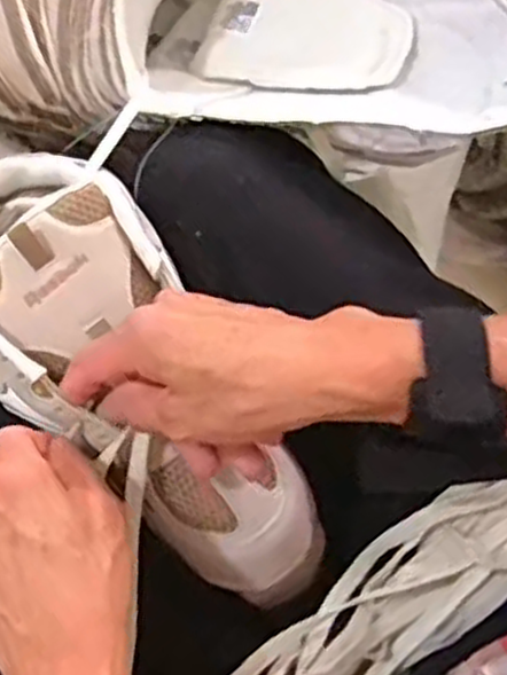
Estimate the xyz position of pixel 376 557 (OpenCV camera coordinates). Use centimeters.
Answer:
(5.8, 10.4, 44.5)

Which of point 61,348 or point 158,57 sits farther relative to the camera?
point 158,57

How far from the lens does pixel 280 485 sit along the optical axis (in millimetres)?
436

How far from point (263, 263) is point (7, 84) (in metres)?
0.203

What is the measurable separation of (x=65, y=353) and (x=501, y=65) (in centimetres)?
28.2

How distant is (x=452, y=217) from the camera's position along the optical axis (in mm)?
843

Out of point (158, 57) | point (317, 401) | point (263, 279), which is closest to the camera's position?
point (317, 401)

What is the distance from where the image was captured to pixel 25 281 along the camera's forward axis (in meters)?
0.400

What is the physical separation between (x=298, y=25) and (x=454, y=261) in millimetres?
380

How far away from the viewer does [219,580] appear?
439 millimetres

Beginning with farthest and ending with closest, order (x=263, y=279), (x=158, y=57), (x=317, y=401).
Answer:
(x=158, y=57) > (x=263, y=279) > (x=317, y=401)

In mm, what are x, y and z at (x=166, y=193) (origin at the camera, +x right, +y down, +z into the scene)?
(-46, -76, 457)

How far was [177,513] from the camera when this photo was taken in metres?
0.429

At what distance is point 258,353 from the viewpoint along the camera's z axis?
34.8 centimetres

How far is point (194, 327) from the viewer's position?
0.357 m

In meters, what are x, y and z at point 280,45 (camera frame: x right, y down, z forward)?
(0.017, -0.177, 0.520)

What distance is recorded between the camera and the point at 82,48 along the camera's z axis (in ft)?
1.646

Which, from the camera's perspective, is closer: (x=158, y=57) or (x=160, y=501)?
(x=160, y=501)

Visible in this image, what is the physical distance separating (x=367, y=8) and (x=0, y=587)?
1.220ft

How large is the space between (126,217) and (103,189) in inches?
0.69

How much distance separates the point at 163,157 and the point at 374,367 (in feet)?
0.611

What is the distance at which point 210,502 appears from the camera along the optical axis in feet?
1.386
